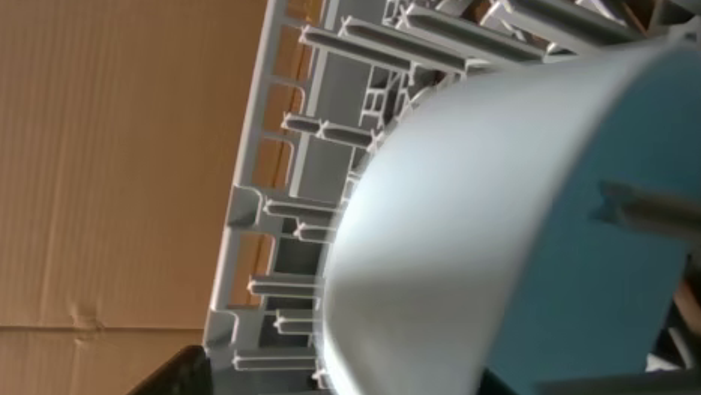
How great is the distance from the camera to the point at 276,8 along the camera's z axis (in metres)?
0.330

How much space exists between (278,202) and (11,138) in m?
0.282

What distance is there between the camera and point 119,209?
493mm

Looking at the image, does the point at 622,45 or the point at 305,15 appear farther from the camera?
the point at 305,15

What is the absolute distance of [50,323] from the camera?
49.0cm

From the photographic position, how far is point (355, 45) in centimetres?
30.3

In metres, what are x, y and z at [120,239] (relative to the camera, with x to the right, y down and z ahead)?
(-0.245, 0.045, 0.502)

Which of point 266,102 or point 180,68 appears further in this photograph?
point 180,68

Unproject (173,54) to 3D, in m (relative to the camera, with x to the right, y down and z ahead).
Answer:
(-0.179, -0.144, 0.480)

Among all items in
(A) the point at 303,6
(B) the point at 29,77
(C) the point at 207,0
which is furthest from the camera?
(C) the point at 207,0

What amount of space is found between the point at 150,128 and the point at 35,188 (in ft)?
0.408

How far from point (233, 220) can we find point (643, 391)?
0.270 m

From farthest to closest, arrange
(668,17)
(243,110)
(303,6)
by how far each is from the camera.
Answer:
(243,110)
(303,6)
(668,17)

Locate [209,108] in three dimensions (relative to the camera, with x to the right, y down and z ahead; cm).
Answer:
(-15.1, -9.4, 51.0)

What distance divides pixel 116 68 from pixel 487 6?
13.82 inches

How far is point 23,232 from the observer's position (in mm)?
456

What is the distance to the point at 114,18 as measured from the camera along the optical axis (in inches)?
17.58

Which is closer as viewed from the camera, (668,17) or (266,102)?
(668,17)

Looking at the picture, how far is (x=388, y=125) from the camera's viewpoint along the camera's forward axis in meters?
0.341

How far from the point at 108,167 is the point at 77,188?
0.121 feet

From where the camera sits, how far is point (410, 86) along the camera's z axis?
31.8 centimetres

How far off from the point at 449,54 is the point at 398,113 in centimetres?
6.5

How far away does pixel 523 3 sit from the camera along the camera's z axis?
154 mm
